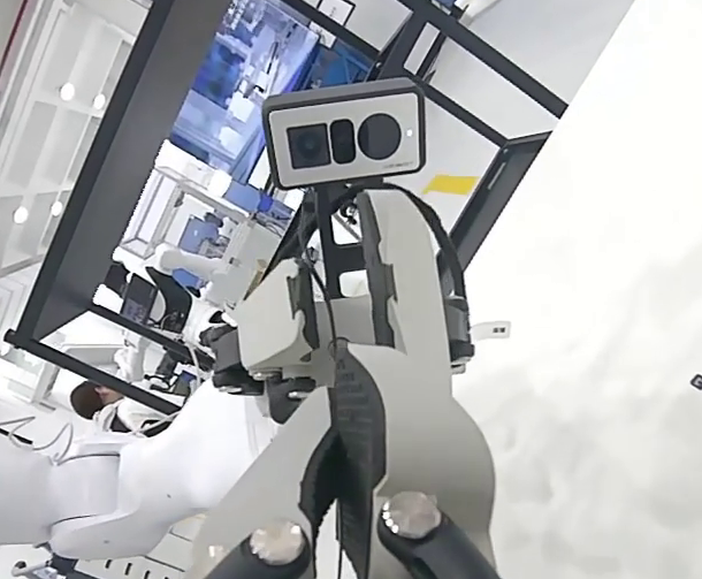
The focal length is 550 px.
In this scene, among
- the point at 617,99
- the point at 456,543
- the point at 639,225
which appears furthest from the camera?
the point at 617,99

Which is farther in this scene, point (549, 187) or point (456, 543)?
point (549, 187)

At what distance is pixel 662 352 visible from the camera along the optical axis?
28.7 centimetres

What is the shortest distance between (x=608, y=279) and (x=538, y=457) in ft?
0.405

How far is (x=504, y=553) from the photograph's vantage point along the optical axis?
308mm

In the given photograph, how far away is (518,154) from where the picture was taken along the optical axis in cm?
105.7

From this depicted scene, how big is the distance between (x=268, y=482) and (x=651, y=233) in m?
0.324

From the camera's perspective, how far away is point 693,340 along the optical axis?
0.893ft

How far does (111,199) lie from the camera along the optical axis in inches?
37.17

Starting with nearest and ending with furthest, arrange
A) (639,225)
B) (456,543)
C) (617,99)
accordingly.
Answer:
(456,543)
(639,225)
(617,99)

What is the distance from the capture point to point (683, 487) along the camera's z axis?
234 mm

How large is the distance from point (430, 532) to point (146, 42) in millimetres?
886

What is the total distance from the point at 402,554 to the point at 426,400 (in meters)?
0.031

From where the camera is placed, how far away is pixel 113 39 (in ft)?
15.181

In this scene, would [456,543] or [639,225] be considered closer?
[456,543]

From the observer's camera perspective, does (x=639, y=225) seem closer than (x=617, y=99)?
Yes

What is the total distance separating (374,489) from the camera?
0.311 ft

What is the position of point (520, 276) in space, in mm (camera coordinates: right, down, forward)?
(136, -9, 464)

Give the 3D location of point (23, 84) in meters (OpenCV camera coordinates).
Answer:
(-2.126, -1.309, 3.720)

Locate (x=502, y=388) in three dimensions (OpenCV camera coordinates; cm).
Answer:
(10.7, 7.3, 40.2)

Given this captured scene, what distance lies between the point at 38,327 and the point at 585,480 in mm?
849

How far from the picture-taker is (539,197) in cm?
50.6

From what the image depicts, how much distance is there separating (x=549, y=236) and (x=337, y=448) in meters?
0.387
